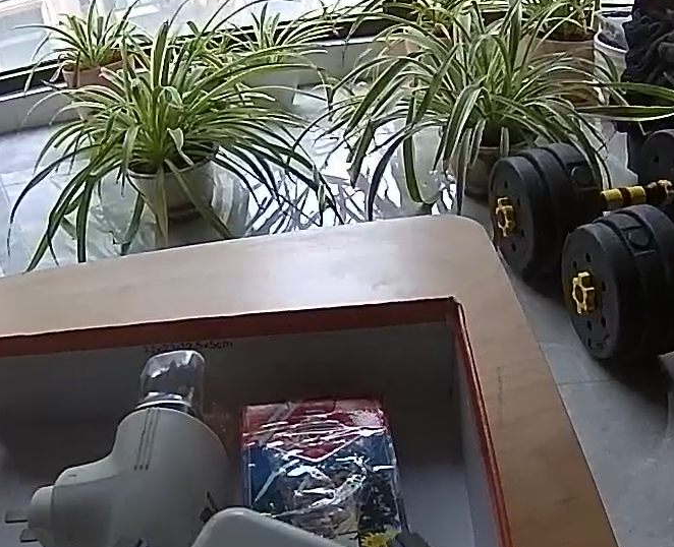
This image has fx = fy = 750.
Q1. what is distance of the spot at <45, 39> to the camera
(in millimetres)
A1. 1779 mm

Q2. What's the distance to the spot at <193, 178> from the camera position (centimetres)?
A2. 118.4 cm

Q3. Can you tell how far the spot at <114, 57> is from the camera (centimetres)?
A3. 151.4 cm

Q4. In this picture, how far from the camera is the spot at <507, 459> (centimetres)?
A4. 28.8 cm

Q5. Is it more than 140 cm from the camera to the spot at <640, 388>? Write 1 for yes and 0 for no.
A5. 0

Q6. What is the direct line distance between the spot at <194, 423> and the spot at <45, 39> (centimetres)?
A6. 179.6 cm

